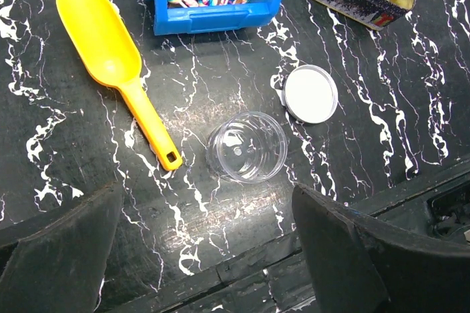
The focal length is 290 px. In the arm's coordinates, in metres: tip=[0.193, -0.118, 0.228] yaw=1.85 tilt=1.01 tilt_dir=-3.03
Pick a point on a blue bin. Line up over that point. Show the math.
Blue bin: at (197, 19)
Where the gripper would land: (162, 188)
Offset right in the picture ≈ 0.030 m
Offset up in the picture ≈ 0.196 m
Picture right, in the arm's axes = (cos(yaw), sin(yaw)) = (cos(1.85), sin(1.85)) = (-0.276, 0.961)
Picture up, in the arm's axes = (-sin(yaw), cos(yaw)) = (-0.961, -0.276)
Move = offset right × picture right + offset up × picture up = 0.030 × (-0.276, 0.961) + 0.196 × (-0.961, -0.276) = (-0.197, -0.025) m
Target = tip + move = (0.193, -0.118) + (-0.197, -0.025) = (-0.004, -0.143) m
Length of the move = √((-0.197)² + (-0.025)²) = 0.199 m
Already lined up (within 0.02 m)? 0.199 ≥ 0.02, so no
